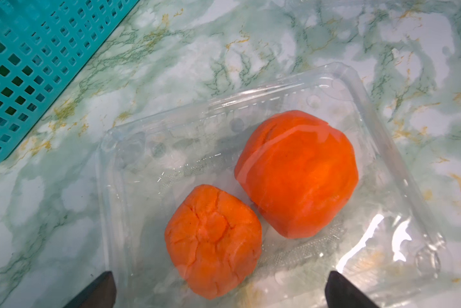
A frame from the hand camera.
[request] How much is the width of the orange at x=213, y=230 in centimetres?
[reply] 5.9 cm.
[request] Give me the range from the camera to the orange at x=213, y=230. Use centimetres.
[reply] 13.1 cm.
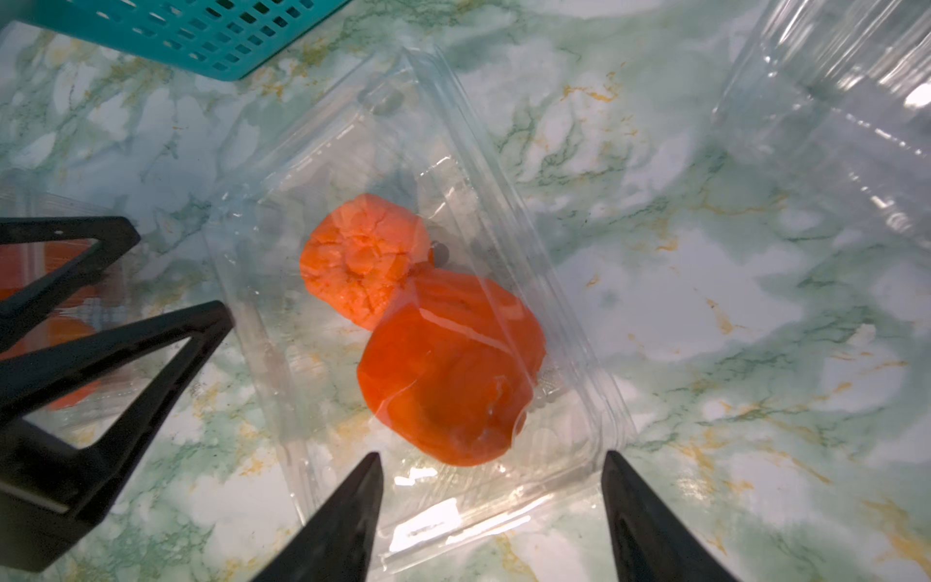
[request] How much is the width of the container at x=393, y=138 in centimetres?
[reply] 20.7 cm.
[request] Give me the range from the camera to the teal basket. Use centimetres.
[reply] 19.9 cm.
